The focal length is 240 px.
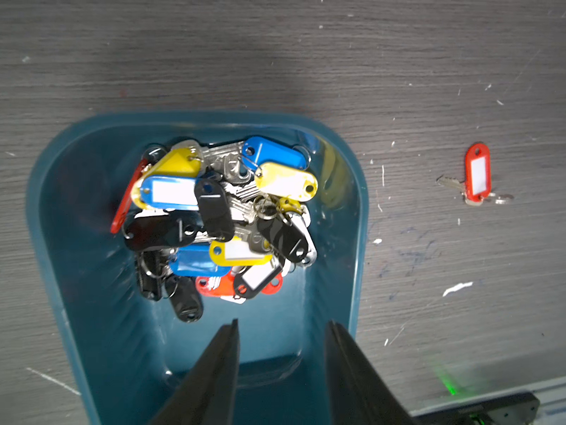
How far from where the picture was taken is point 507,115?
20.2 cm

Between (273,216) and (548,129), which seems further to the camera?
(548,129)

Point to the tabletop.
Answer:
(262, 55)

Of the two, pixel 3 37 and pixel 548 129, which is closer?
pixel 3 37

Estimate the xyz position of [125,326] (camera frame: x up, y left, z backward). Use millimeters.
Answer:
(-77, 114, -169)

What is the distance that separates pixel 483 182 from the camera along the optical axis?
0.214 m

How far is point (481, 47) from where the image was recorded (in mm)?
181

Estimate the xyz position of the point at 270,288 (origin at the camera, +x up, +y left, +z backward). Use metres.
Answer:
(-0.059, 0.011, -0.200)

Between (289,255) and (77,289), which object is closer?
(77,289)

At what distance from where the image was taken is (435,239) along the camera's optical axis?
0.228 m

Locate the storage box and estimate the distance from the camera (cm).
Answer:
(86,286), 13.3 cm

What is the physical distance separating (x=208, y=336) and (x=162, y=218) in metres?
0.117

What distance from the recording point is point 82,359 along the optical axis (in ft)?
0.425

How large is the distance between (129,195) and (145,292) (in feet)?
0.233

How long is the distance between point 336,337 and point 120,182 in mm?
157

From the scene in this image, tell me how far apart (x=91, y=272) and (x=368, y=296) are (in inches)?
8.76

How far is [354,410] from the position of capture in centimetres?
6.6

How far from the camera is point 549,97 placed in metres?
0.205

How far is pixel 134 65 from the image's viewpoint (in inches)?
5.70
